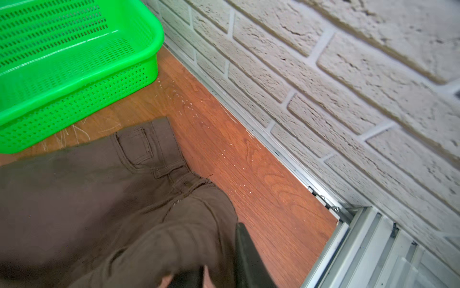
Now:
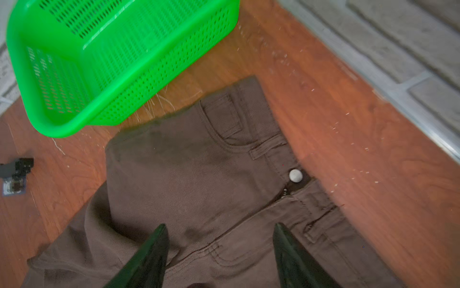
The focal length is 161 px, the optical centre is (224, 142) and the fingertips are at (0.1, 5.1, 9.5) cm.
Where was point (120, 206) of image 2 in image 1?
out of view
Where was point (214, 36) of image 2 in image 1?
[134, 84]
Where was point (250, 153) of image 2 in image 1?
[154, 173]
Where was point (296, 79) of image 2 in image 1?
[197, 119]
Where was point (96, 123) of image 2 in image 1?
out of view
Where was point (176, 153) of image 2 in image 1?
[79, 177]
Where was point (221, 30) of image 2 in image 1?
[141, 80]
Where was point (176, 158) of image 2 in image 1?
[78, 181]
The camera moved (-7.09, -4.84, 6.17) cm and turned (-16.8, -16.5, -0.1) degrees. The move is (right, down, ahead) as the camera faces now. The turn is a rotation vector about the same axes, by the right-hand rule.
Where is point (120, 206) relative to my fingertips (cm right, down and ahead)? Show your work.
Same point in image 1: out of view, so can't triangulate
Depth by eye ≈ 24.8 cm
Right of the camera ≈ -16.0 cm
Down from the camera ≈ 9.1 cm
Offset = (right, down, depth) - fingertips = (-16.0, 9.1, 24.8) - (0.1, 5.1, 9.5) = (-16.1, 4.0, 15.3) cm
Between the fingers? no
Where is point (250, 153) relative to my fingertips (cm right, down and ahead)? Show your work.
Same point in image 1: (154, 173)
Lens distortion: small
Without the rotation = (154, 173) rotated by (16.8, 16.5, 0.1) degrees = (205, 124)
Parallax in x = 205 - 250 = -45 px
Pixels from centre = 205 - 224 = -19 px
Depth = (focal length * move right - pixels from centre * move ahead) / parallax = (161 * (-7.09) - (-19) * 6.17) / (-45) = (-1141.49 - (-117.23)) / (-45) = -1024.26 / (-45) = 22.8 cm
Right of the camera ≈ 3.6 cm
Down from the camera ≈ 1.4 cm
Offset = (right, down, depth) - fingertips = (3.6, 1.4, 22.8) - (0.1, 5.1, 9.5) = (3.5, -3.7, 13.3) cm
Between the fingers? no
